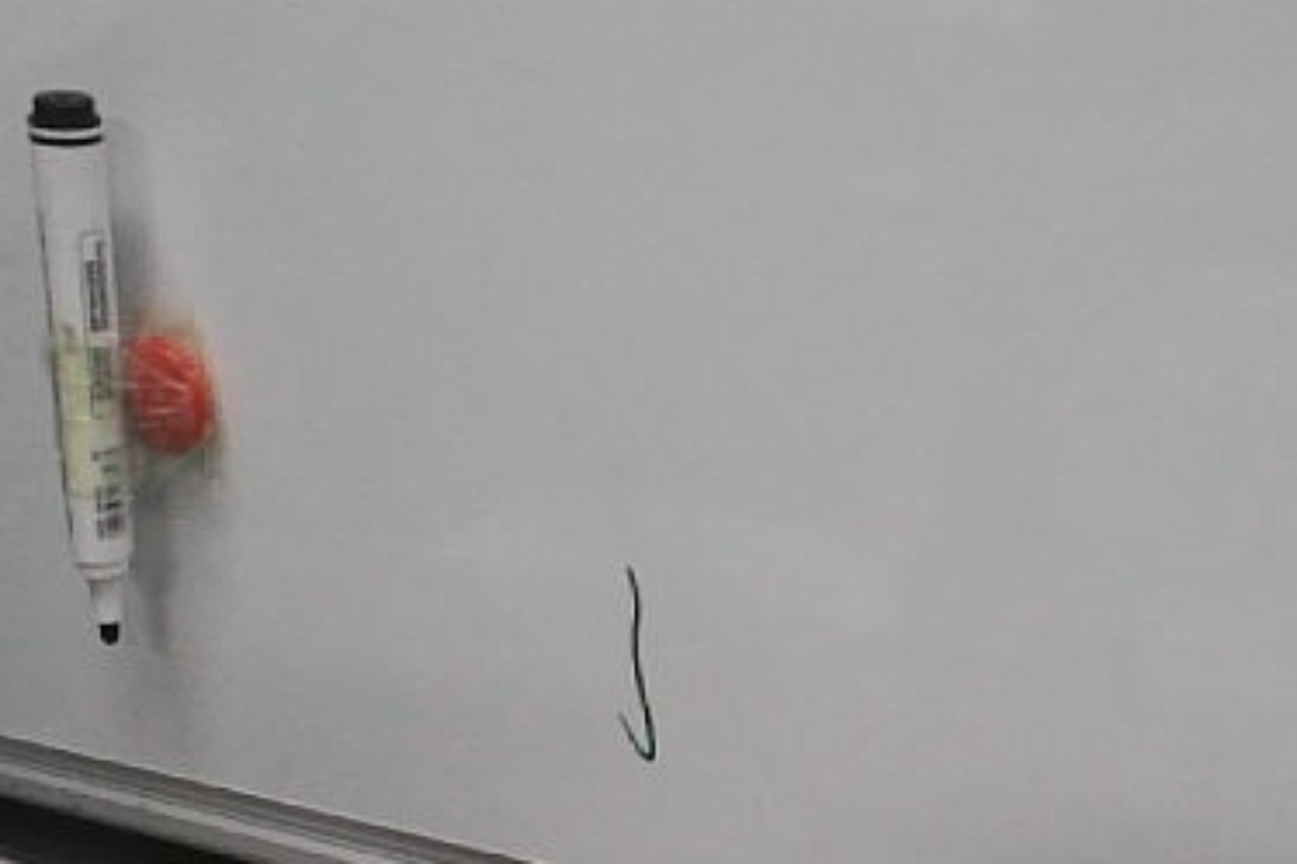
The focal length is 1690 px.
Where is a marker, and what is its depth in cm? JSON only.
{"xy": [64, 126], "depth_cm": 37.0}
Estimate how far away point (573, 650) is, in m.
0.385
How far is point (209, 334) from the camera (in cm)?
40.0
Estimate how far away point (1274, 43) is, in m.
0.274
